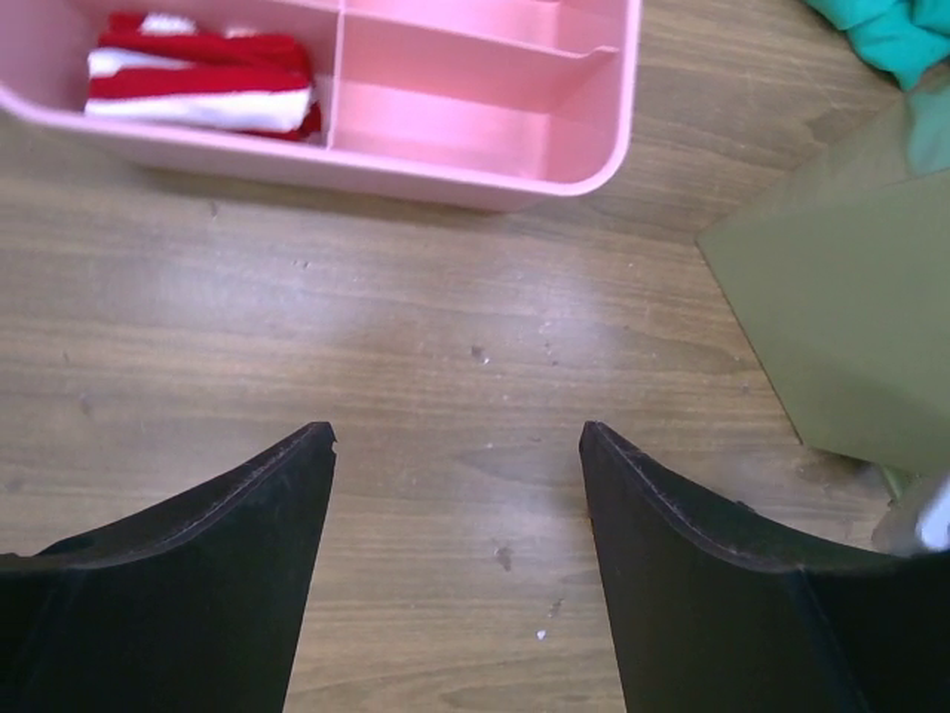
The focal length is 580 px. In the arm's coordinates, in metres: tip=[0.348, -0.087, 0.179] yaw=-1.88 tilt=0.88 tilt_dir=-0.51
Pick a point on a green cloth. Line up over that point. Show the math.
Green cloth: at (898, 36)
Spot straight below the gripper: (393, 394)
Gap right in the picture ≈ 0.301 m
Gap up in the picture ≈ 0.214 m
Picture right, in the arm's axes = (cos(yaw), sin(yaw)) = (cos(-1.88), sin(-1.88)) = (-0.304, -0.953)
Picture up, in the arm's axes = (-sin(yaw), cos(yaw)) = (0.953, -0.304)
Move = gap right × picture right + gap up × picture up = 0.301 × (-0.304, -0.953) + 0.214 × (0.953, -0.304) = (0.112, -0.352) m
Goal = tip + move = (0.348, -0.087) + (0.112, -0.352) = (0.460, -0.439) m
Length of the move = √(0.112² + (-0.352)²) = 0.369 m
Lined up before the move (within 0.02 m)? 0.369 ≥ 0.02, so no
